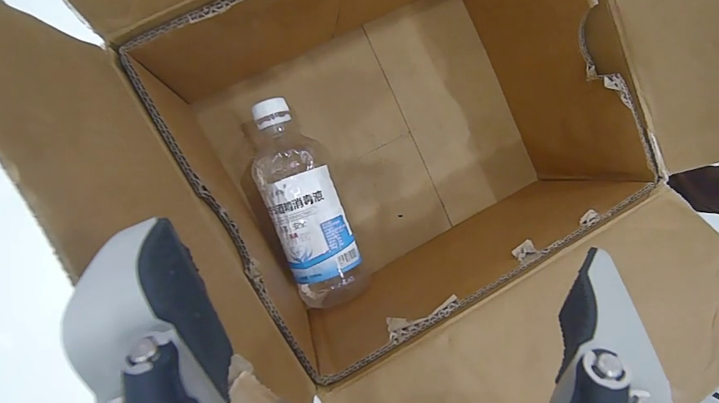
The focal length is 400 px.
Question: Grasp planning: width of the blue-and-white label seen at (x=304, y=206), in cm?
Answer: 5.8 cm, roughly.

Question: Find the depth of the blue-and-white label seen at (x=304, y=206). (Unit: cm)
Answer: The blue-and-white label seen at (x=304, y=206) sits about 32.6 cm away.

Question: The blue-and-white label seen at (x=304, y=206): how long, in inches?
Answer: It's about 3.6 in long.

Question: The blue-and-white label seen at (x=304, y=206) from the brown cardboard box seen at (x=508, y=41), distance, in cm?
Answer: Looks like 24.9 cm.

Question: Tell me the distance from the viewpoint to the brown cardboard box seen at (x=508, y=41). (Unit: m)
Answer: Roughly 0.373 m.

